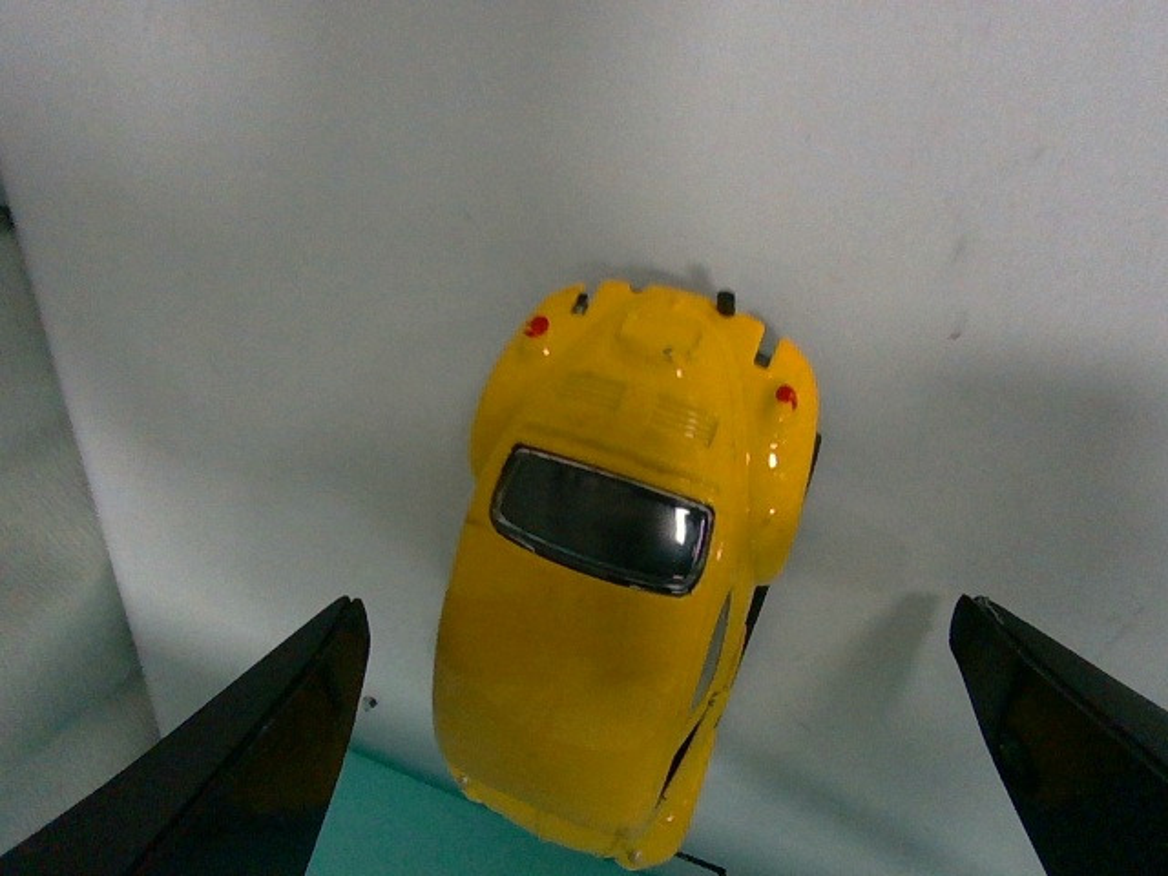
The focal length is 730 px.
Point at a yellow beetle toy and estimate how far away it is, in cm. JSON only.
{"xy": [621, 566], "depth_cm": 7.9}
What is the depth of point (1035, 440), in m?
0.092
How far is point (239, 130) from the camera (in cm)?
11.1
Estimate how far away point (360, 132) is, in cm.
10.4
